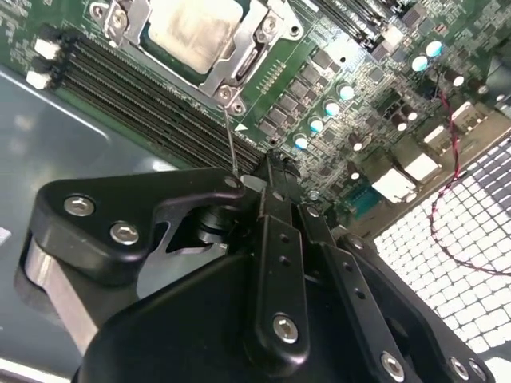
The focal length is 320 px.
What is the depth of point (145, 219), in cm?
7.6
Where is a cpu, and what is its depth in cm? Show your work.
Position in the image: (196, 28)
Endpoints: (148, 37), (231, 37)
Apparent size = 231 − 148 = 83 px
Real size ≈ 4.5 cm
Distance = focal length × real size ÷ apparent size = 320 × 4.5 ÷ 83 = 17.3 cm
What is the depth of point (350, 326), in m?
0.071
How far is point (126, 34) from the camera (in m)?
0.173
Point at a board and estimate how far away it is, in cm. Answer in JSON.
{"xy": [362, 51], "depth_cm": 17.7}
